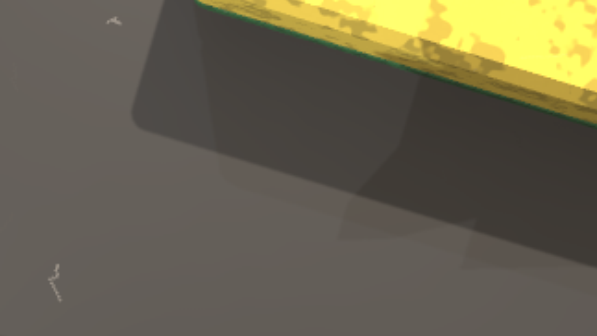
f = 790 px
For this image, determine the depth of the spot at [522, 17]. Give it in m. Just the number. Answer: 0.11
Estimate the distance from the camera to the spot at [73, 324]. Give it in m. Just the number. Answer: 0.14
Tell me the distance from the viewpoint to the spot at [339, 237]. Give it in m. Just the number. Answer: 0.14
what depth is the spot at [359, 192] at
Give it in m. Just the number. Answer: 0.14
